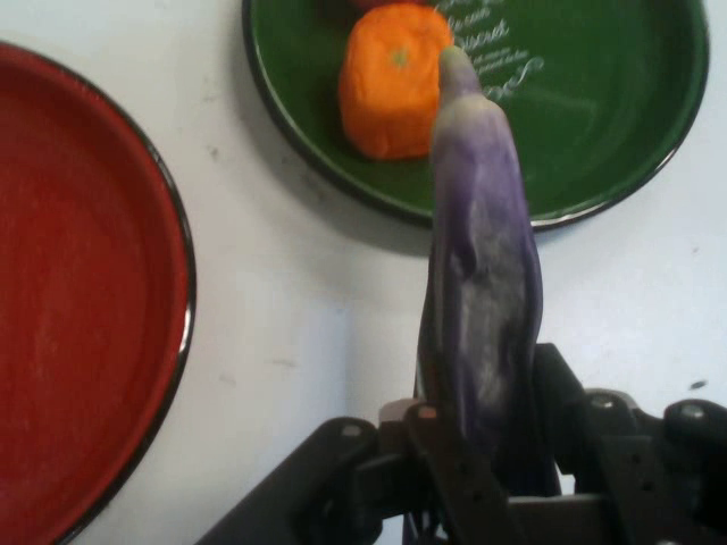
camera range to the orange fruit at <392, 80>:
297 millimetres
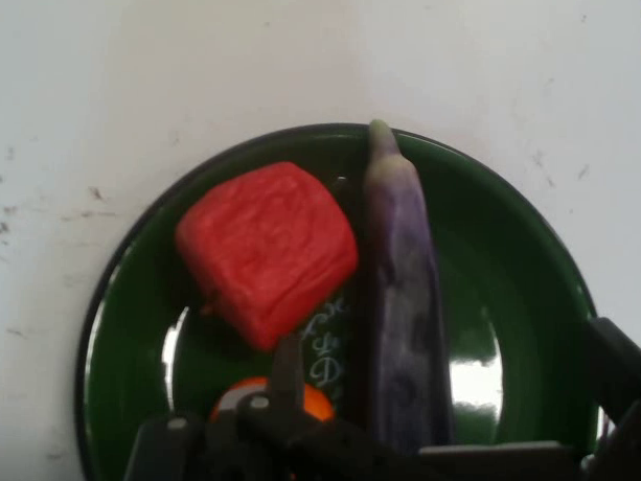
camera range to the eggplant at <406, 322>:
263 millimetres
